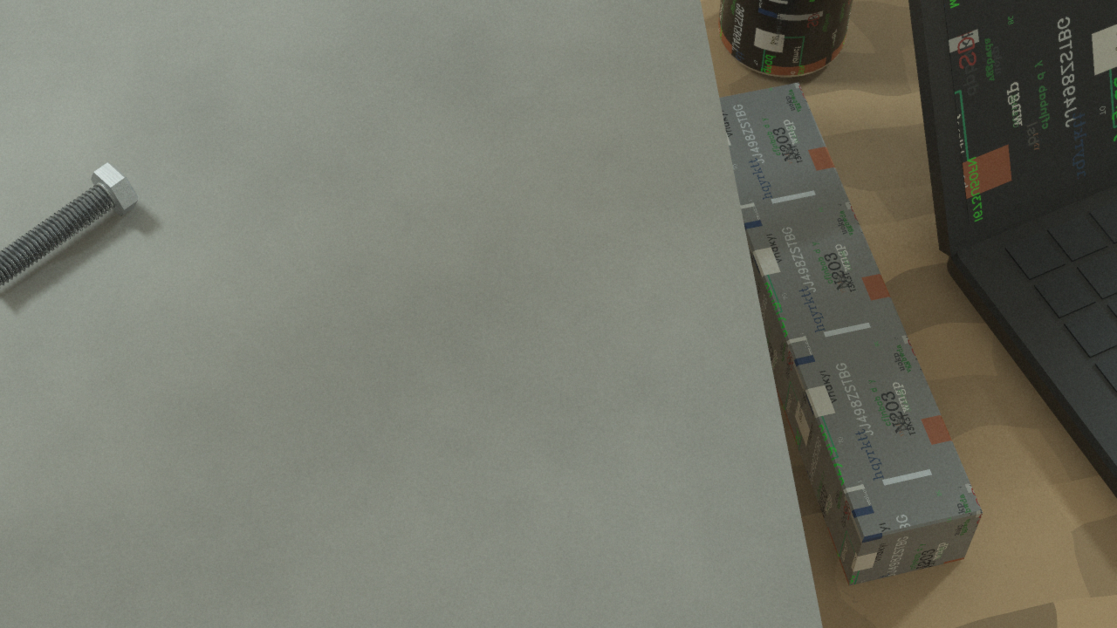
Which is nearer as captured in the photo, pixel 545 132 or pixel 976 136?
pixel 545 132

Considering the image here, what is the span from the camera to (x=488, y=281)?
17.88 inches

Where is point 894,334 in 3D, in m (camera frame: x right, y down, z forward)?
(0.117, 0.007, 0.615)

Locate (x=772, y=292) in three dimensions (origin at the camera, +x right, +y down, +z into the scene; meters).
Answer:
(0.075, -0.008, 0.625)

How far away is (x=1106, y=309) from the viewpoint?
0.65m

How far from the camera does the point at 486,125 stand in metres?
0.48

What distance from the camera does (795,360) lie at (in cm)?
60.9

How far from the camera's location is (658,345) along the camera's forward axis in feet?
1.45

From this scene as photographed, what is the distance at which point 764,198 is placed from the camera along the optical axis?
64.9cm

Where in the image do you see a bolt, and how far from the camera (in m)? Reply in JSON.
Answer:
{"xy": [69, 221], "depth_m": 0.455}

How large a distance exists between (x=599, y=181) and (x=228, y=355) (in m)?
0.11

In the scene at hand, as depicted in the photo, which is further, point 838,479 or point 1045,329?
point 1045,329

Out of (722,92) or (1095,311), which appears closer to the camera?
(1095,311)

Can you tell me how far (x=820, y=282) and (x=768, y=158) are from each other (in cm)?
5.8

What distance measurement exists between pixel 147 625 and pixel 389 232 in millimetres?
121

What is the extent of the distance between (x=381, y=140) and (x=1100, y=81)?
0.31 meters

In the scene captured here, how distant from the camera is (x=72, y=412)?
433 mm

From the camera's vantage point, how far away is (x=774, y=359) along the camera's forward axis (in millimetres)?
636
